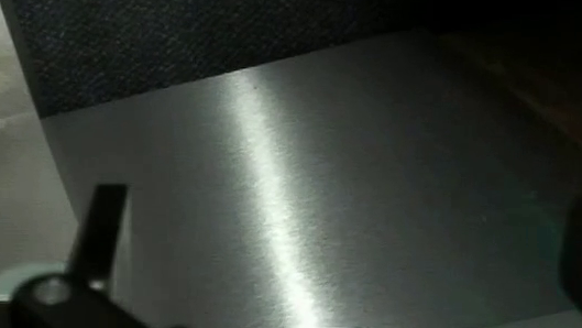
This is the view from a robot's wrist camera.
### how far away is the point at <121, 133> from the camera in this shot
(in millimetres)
Maybe 971mm.

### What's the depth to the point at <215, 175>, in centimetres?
Looks like 81.2cm.

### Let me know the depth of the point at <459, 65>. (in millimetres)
Somewhere near 973mm.

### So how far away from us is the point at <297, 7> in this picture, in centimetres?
I'd estimate 115.3cm.

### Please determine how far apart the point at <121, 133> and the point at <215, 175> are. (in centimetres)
roughly 21.1cm

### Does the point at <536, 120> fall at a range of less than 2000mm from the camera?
Yes.

